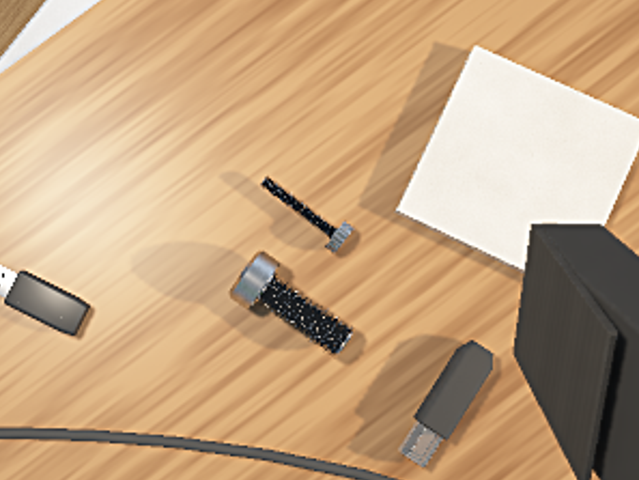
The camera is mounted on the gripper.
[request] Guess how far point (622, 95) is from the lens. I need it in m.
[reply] approximately 0.435 m
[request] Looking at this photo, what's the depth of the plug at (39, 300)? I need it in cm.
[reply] approximately 40.1 cm
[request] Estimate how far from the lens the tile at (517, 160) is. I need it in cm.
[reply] approximately 42.0 cm
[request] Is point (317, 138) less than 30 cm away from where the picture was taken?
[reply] no
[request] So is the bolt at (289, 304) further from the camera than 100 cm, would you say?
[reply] no
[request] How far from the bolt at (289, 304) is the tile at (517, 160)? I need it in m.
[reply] approximately 0.118 m
